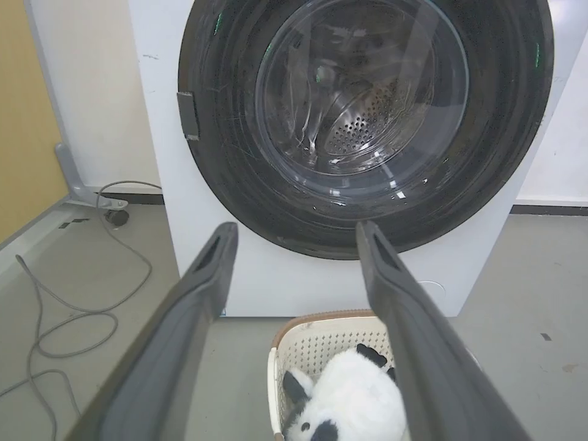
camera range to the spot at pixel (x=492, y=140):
421 mm.
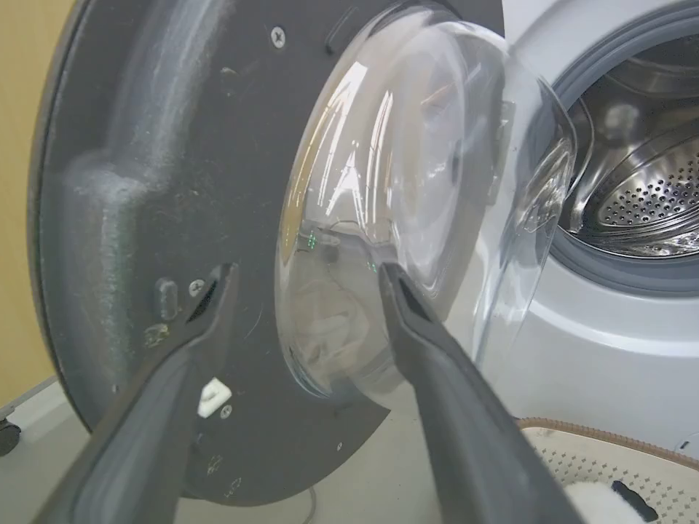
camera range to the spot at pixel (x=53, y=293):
115 mm.
